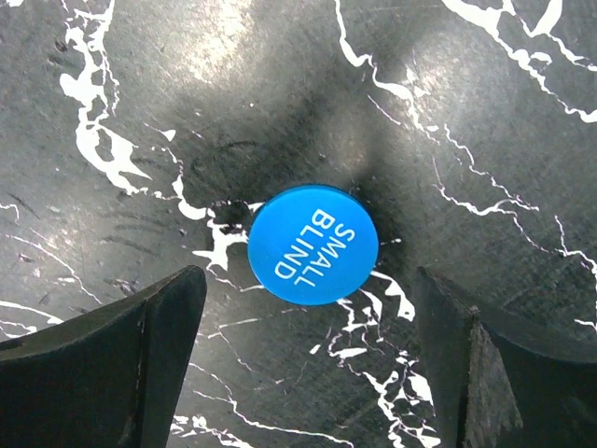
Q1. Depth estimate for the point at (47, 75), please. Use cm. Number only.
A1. 13.4

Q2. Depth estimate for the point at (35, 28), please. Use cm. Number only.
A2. 12.9

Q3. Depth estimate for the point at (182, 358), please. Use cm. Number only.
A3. 12.8

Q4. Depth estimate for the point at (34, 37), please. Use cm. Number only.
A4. 13.0

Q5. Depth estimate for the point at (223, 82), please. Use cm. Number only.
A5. 13.5

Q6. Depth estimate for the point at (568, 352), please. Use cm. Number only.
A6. 6.5

